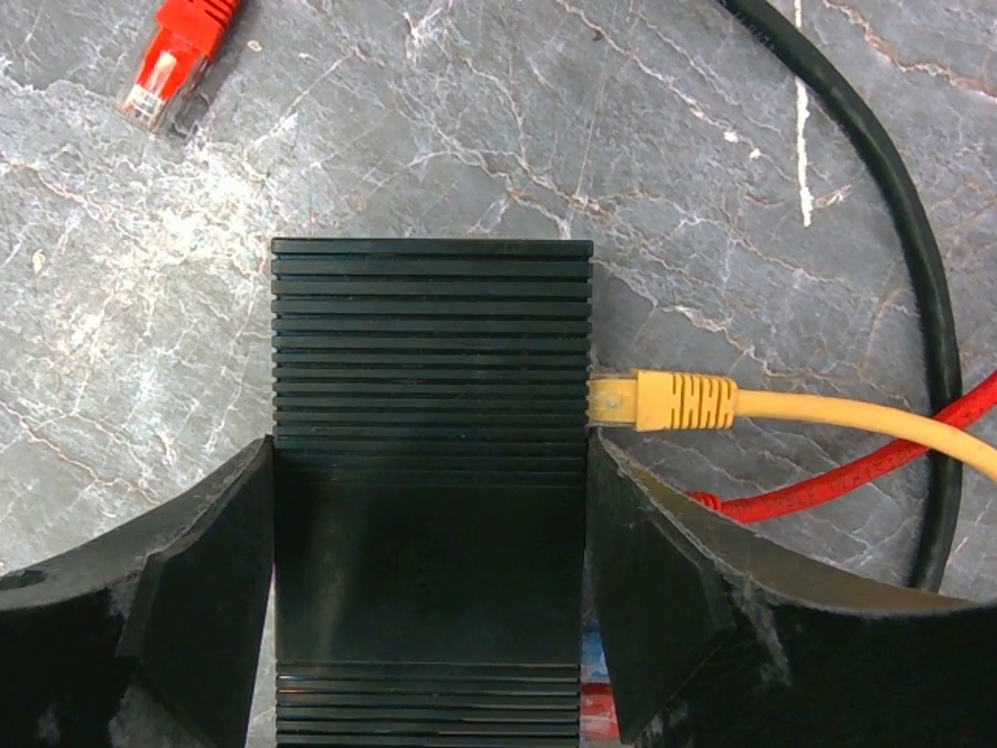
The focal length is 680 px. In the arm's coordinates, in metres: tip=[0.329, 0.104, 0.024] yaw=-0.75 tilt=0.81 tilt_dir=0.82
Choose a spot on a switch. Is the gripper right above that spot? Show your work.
Switch: pixel (432, 468)
Going straight down, the gripper lands at: (433, 451)
Offset right in the image ≈ 0.000 m
Offset up in the image ≈ -0.001 m
Image right, in the arm's axes = (cos(yaw), sin(yaw)) = (cos(-0.75), sin(-0.75)) = (0.732, -0.682)
Image up, in the arm's axes = (-sin(yaw), cos(yaw)) = (0.682, 0.732)
Move = offset right × image right + offset up × image up = 0.000 × (0.732, -0.682) + (-0.001) × (0.682, 0.732) = (-0.001, -0.001) m
Goal = tip + move = (0.329, 0.104) + (-0.001, -0.001) = (0.328, 0.103) m
Distance to move = √((-0.001)² + (-0.001)²) = 0.001 m
Lined up (within 0.02 m)? 0.001 < 0.02, so yes
